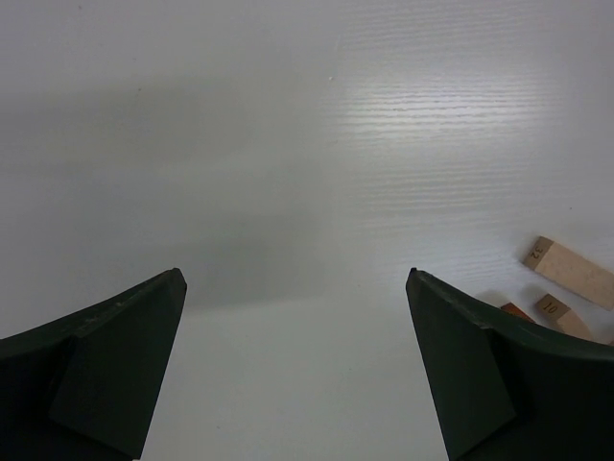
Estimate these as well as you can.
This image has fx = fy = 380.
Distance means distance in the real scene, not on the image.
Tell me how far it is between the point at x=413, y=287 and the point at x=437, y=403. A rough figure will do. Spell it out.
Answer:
four centimetres
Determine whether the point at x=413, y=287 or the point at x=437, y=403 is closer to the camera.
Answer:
the point at x=437, y=403
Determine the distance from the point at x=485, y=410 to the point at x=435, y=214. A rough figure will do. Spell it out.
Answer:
nineteen centimetres
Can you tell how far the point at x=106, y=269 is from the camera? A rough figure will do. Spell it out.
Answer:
twenty-six centimetres
